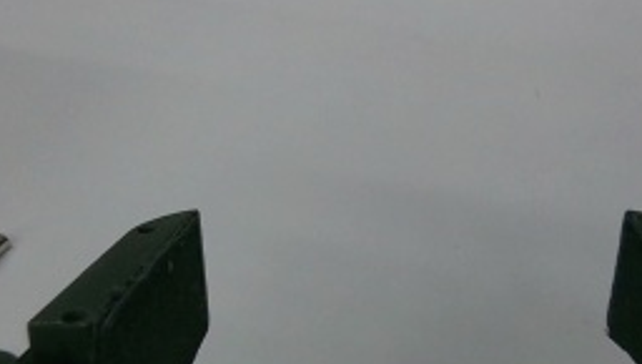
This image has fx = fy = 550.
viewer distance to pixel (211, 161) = 21.0cm
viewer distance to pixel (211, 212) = 19.3cm
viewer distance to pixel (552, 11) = 27.5cm
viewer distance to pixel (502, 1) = 28.4cm
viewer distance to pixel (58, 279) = 17.6cm
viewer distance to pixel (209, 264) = 17.7cm
